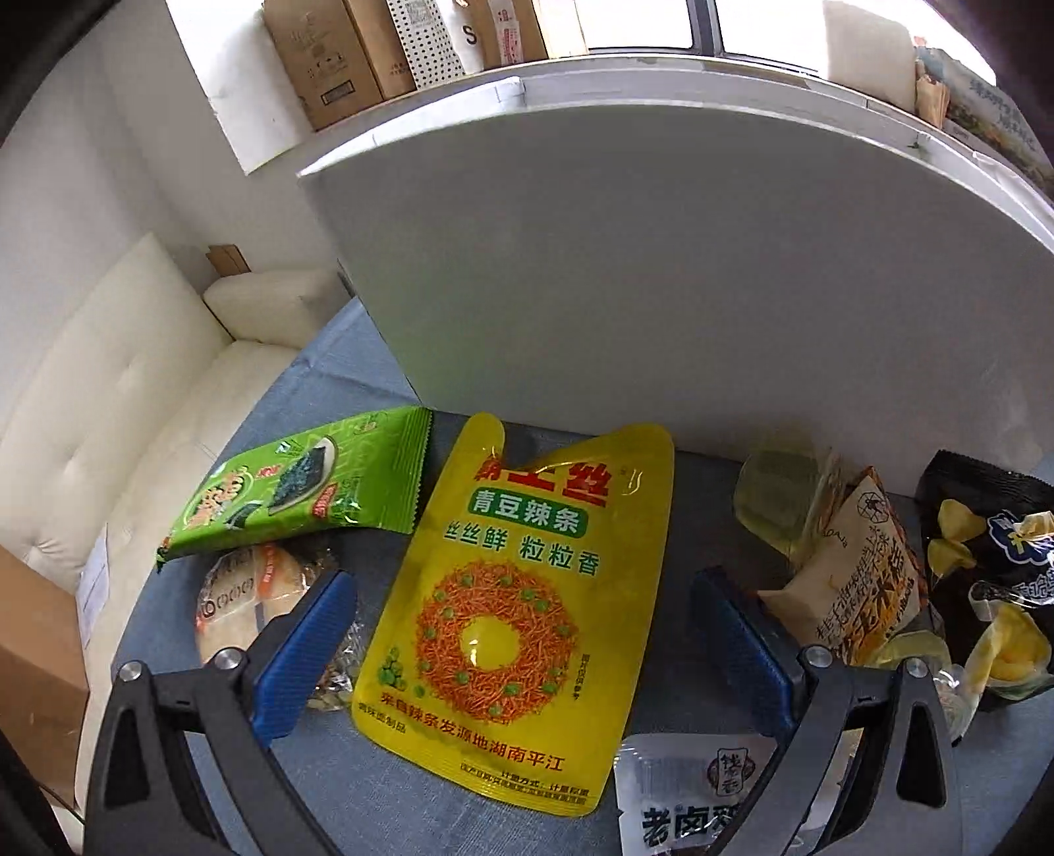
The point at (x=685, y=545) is 0 centimetres above the table.
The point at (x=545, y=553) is 2 centimetres above the table.
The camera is 13 centimetres above the table.
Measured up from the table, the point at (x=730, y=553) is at 0 centimetres.
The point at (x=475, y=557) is 2 centimetres above the table.
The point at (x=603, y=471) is 2 centimetres above the table.
